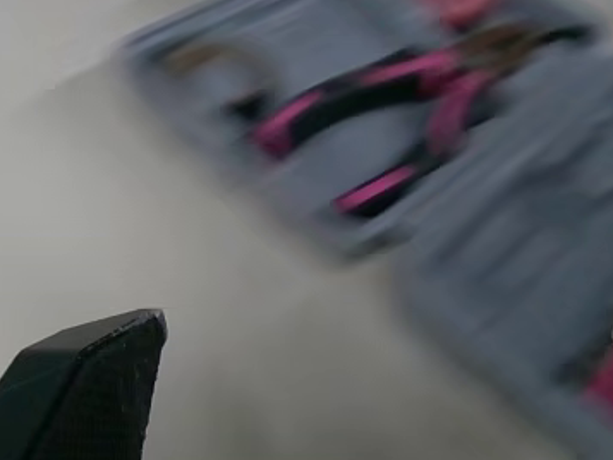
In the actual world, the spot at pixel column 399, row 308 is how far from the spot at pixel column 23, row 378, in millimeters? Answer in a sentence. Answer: Measured in 3D, the distance from the spot at pixel column 399, row 308 to the spot at pixel column 23, row 378 is 155 mm.
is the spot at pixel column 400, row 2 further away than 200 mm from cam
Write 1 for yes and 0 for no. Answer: 1
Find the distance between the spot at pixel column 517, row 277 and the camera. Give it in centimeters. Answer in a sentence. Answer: The z-distance from the camera to the spot at pixel column 517, row 277 is 22.2 cm.
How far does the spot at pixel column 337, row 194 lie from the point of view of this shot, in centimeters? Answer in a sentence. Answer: The estimated depth of the spot at pixel column 337, row 194 from the camera is 22.8 cm.
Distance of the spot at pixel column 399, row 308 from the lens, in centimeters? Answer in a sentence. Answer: In this image, the depth of the spot at pixel column 399, row 308 is roughly 21.3 cm.
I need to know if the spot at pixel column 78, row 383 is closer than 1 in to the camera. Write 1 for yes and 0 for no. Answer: 0
